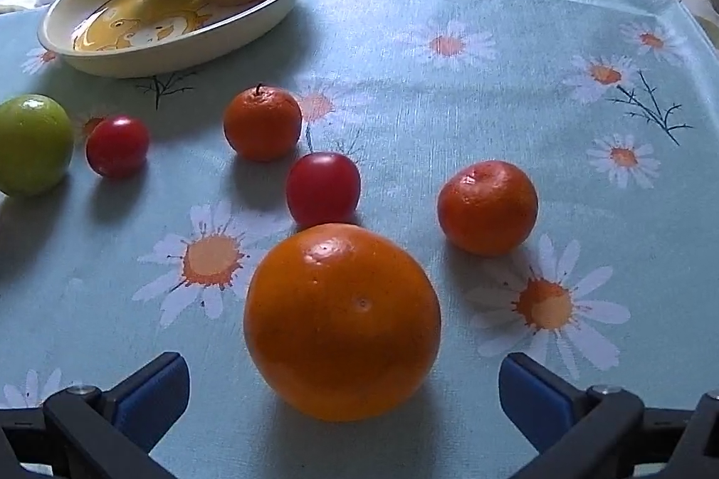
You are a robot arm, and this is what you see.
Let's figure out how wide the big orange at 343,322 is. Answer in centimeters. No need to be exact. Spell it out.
five centimetres
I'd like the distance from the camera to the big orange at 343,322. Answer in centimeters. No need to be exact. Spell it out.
thirteen centimetres
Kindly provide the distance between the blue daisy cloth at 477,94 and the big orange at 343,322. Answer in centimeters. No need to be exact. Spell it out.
nineteen centimetres
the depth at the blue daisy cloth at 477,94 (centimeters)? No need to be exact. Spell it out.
twenty-eight centimetres
